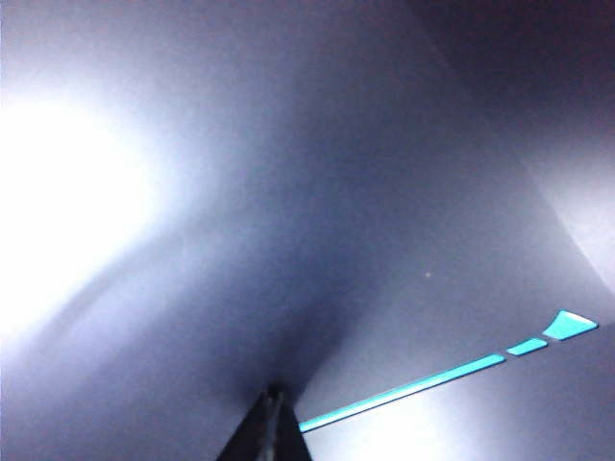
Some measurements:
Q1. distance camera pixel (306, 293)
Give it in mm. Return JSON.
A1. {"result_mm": 104}

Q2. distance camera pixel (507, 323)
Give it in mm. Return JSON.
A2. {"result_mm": 108}

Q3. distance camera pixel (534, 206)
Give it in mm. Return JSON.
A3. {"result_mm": 100}

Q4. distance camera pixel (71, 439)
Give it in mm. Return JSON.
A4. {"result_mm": 114}

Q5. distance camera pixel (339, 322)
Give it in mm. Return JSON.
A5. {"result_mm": 106}

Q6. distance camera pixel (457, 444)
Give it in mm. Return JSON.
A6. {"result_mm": 118}

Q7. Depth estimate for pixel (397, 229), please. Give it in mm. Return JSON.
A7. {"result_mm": 101}

